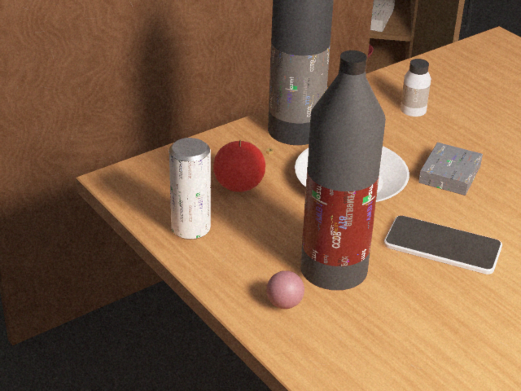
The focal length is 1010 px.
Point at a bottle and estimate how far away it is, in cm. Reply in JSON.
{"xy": [342, 178], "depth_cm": 118.7}
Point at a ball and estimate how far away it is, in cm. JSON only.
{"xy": [285, 289], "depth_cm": 122.8}
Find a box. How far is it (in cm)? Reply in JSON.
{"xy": [450, 169], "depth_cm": 147.7}
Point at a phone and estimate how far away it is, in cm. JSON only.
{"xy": [444, 244], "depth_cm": 135.7}
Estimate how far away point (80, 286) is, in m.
2.099
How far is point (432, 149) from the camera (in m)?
1.562
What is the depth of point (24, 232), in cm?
193.7
